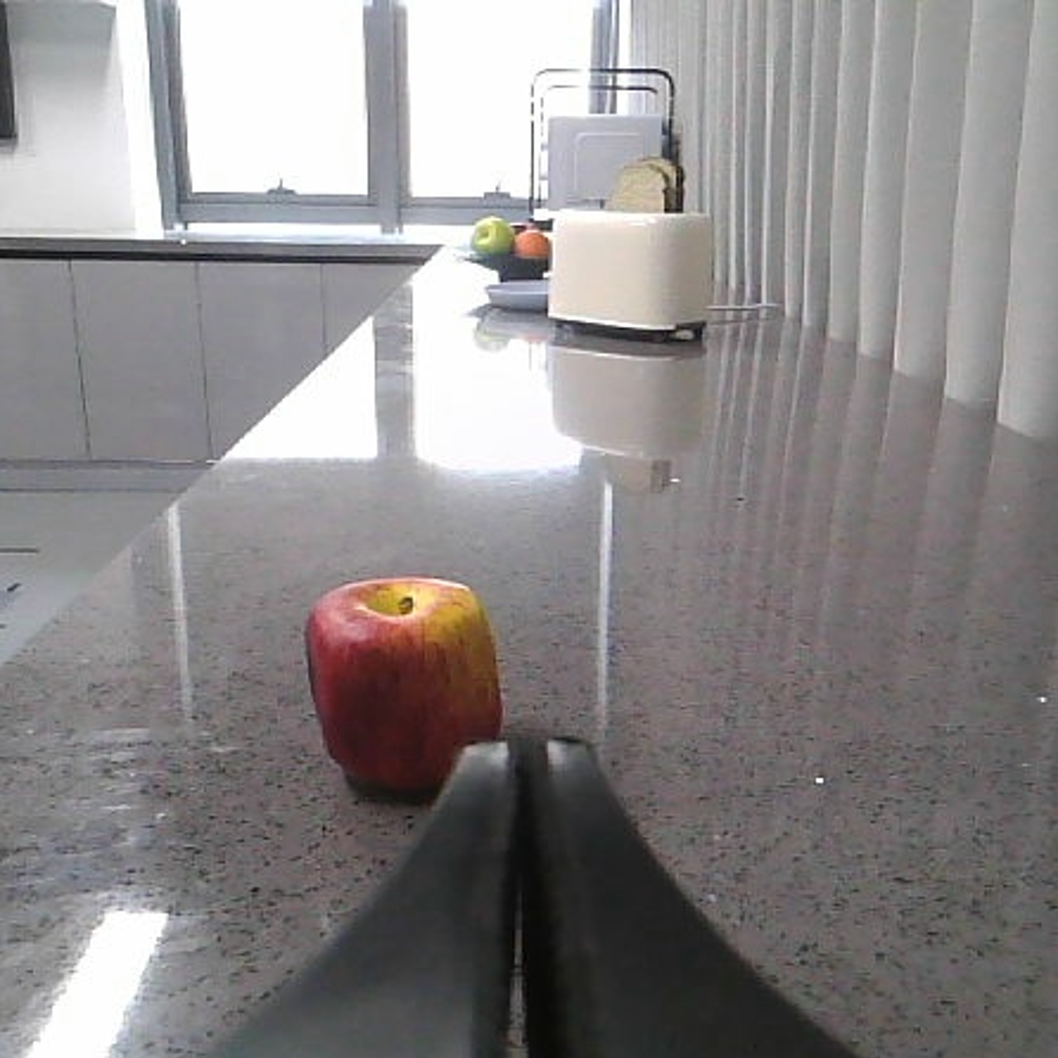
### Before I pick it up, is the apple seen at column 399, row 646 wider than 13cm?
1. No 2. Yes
1

